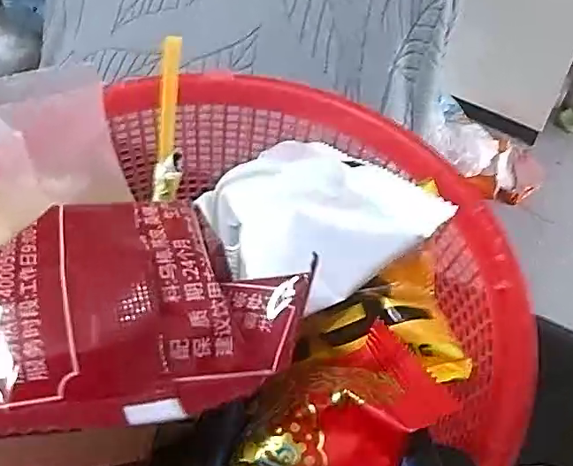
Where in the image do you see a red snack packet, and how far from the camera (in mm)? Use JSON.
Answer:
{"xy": [309, 443], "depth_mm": 90}

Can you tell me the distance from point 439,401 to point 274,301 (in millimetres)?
38

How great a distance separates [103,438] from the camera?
0.080 m

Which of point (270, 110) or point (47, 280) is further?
point (270, 110)

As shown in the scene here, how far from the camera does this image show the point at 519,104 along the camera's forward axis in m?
1.428

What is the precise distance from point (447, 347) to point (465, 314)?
16 millimetres

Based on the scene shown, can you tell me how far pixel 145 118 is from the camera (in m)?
0.186

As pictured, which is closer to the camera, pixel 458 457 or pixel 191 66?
pixel 458 457

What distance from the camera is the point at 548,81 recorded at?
1334mm

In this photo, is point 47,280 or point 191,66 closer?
point 47,280

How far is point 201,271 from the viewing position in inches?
3.81

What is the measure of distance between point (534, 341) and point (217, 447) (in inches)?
3.24

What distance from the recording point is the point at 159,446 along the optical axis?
8.7 centimetres

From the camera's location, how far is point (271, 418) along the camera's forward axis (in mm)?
93

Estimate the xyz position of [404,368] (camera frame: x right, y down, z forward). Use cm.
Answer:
(2.4, 2.8, 10.7)

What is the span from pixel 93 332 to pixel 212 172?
0.416ft

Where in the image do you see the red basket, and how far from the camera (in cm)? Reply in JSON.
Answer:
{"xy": [495, 301], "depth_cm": 13.5}

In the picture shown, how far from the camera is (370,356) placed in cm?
10.9

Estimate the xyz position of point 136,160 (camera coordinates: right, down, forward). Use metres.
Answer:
(-0.054, -0.026, 0.190)
